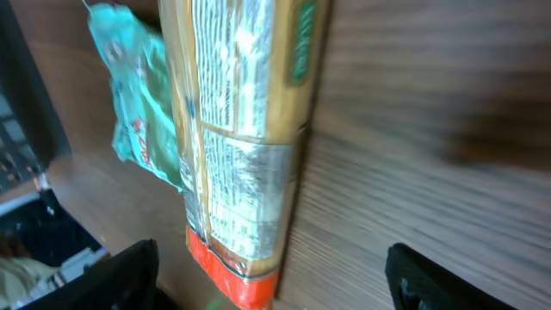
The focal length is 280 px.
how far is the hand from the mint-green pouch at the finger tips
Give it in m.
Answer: 0.152m away.
